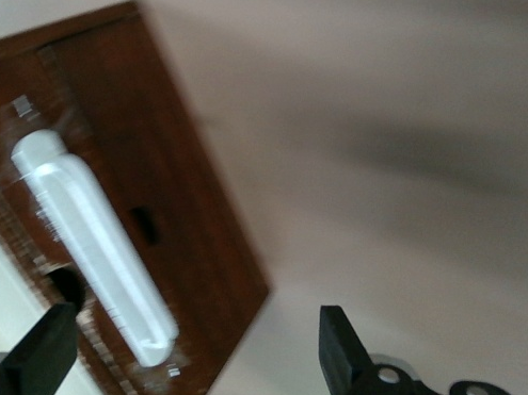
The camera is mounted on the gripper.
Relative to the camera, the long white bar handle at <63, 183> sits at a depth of 28.3 centimetres.
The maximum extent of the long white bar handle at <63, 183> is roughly 20.1 centimetres.
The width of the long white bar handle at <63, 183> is 4.1 centimetres.
